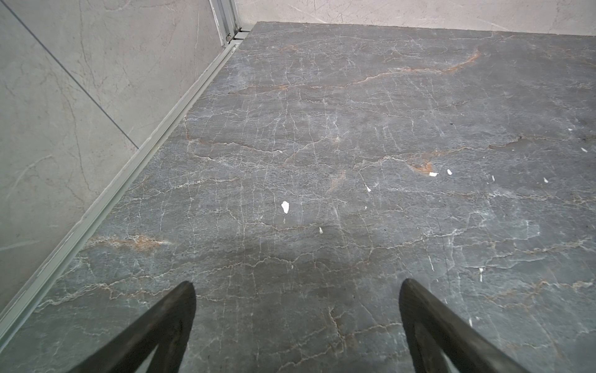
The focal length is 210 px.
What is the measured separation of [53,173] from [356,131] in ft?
1.00

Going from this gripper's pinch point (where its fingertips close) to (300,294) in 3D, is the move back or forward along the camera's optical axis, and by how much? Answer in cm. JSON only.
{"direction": "forward", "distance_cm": 4.2}

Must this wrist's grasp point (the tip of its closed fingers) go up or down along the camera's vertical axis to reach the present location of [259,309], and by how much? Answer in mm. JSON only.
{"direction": "down", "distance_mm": 27}

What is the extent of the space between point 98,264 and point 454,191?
28.1 centimetres

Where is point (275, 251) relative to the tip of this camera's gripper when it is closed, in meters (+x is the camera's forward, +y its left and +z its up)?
(0.058, 0.016, 0.001)

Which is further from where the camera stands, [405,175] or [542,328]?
[405,175]

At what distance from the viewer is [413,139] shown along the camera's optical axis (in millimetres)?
202

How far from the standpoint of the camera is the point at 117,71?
0.809ft

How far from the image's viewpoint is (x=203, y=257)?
0.502 ft

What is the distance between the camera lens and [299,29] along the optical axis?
0.35 meters

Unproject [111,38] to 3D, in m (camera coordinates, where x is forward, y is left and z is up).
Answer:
(0.235, 0.211, 0.146)

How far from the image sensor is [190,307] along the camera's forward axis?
0.09m

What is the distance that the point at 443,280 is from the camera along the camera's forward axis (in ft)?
0.45

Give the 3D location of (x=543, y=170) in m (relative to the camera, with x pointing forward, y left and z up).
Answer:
(0.175, -0.206, 0.006)

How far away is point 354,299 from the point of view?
0.13 metres

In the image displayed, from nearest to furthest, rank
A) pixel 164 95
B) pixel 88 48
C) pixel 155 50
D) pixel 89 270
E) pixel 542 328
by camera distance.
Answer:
pixel 542 328, pixel 89 270, pixel 88 48, pixel 155 50, pixel 164 95

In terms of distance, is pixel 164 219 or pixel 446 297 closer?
pixel 446 297

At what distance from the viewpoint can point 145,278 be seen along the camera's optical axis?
5.82 inches

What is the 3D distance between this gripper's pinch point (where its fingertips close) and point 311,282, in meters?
0.05

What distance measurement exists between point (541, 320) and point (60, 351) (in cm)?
28.8

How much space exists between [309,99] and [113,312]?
0.24 metres

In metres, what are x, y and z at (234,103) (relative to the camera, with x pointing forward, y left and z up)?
(0.250, 0.076, 0.084)

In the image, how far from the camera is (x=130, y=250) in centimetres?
16.0

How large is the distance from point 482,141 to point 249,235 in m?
0.23

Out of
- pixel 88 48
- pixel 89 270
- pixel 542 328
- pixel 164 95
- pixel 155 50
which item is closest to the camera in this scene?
pixel 542 328

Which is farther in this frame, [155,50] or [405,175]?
[155,50]
